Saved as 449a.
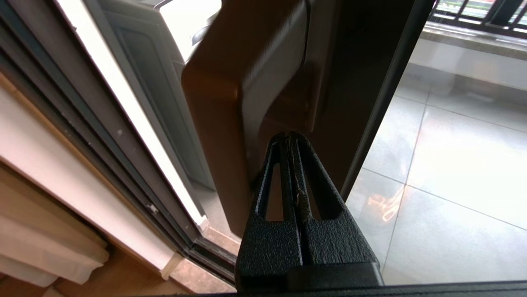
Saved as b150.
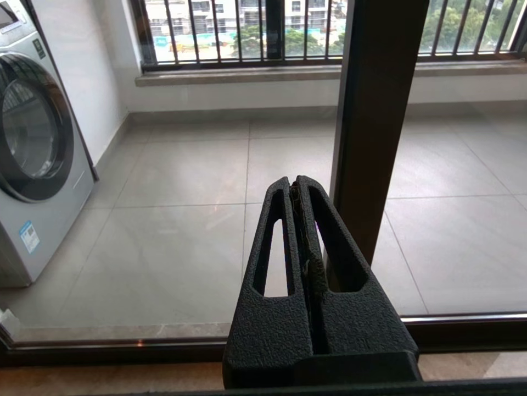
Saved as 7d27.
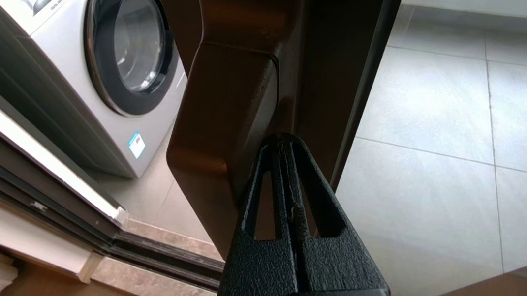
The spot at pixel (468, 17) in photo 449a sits one hundred thirty-eight centimetres from the camera.
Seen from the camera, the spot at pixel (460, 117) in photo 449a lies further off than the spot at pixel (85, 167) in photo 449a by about eighty-five centimetres.
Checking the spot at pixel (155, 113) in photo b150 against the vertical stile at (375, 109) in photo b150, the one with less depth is the vertical stile at (375, 109) in photo b150.
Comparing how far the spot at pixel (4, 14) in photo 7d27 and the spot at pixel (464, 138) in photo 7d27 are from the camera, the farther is the spot at pixel (464, 138) in photo 7d27.
